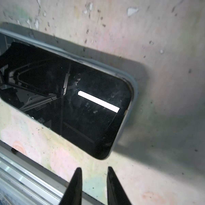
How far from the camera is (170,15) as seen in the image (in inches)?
2.97

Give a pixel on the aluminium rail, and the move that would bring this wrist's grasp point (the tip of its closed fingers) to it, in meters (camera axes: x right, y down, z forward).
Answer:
(5, 151), offset (-0.158, 0.024, 0.090)

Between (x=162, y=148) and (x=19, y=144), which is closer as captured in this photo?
(x=162, y=148)

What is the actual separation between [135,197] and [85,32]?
6.14 inches

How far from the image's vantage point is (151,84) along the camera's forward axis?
0.09 m

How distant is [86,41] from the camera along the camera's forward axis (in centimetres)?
9.3

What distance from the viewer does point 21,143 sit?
0.16 meters

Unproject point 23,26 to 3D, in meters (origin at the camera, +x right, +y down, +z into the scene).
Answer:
(-0.075, -0.067, 0.105)

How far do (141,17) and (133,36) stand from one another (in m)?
0.01

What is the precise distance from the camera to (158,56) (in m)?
0.08

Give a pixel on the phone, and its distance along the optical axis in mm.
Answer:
(60,99), 107 mm

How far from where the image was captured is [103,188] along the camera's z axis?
0.13 m

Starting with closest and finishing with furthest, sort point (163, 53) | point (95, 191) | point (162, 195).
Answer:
point (163, 53)
point (162, 195)
point (95, 191)

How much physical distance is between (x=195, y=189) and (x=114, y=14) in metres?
0.14

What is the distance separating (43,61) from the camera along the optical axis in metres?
0.10

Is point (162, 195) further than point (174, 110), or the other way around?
point (162, 195)

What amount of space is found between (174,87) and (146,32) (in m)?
0.04

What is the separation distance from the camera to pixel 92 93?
9.6 cm

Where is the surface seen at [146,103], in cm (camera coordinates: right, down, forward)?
(3.3, 0.1, 9.3)
